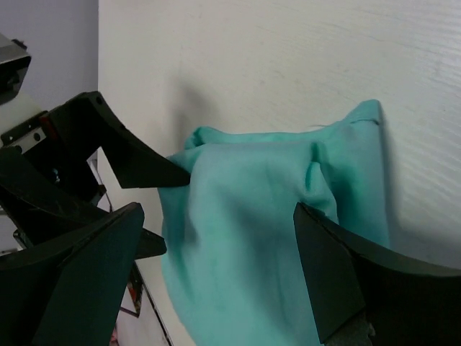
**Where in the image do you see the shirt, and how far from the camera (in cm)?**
(266, 217), 18.2 cm

